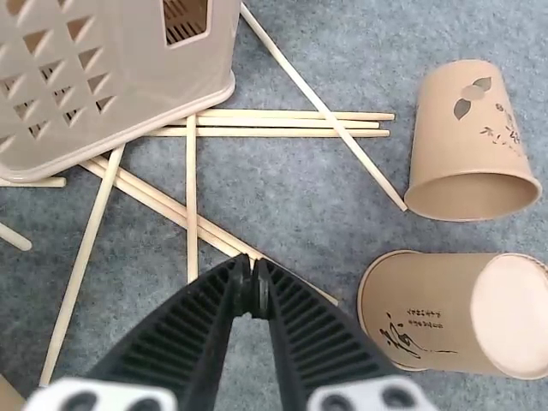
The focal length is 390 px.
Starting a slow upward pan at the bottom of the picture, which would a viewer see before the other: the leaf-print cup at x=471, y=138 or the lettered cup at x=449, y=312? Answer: The lettered cup.
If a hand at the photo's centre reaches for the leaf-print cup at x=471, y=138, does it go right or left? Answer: Right.
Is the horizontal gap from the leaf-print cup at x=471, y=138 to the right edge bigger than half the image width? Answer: No.
